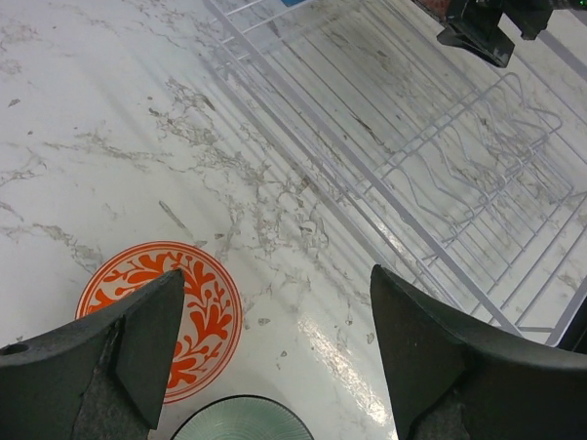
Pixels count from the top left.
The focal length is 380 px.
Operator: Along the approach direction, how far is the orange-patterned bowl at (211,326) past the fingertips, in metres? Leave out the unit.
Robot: 0.057
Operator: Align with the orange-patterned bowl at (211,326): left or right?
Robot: left
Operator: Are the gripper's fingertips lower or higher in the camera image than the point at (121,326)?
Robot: higher
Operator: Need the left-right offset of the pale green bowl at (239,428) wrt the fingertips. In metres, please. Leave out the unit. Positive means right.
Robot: -0.029
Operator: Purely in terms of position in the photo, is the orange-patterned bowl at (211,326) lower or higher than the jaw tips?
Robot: lower
